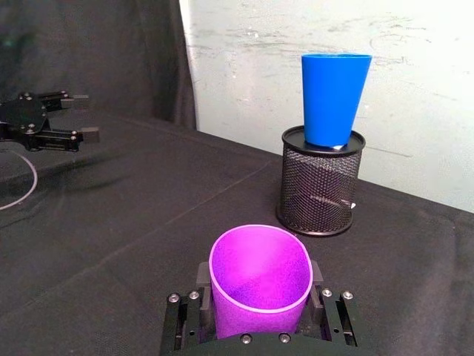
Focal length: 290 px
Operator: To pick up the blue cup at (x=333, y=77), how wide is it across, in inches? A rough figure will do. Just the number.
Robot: 2
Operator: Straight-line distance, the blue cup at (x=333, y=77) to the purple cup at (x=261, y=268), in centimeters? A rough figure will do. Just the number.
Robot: 18
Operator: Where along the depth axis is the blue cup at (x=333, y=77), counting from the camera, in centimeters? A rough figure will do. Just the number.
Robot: 25
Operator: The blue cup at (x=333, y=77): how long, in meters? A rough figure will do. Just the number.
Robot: 0.08
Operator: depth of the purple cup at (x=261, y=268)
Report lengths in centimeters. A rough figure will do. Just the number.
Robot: 17
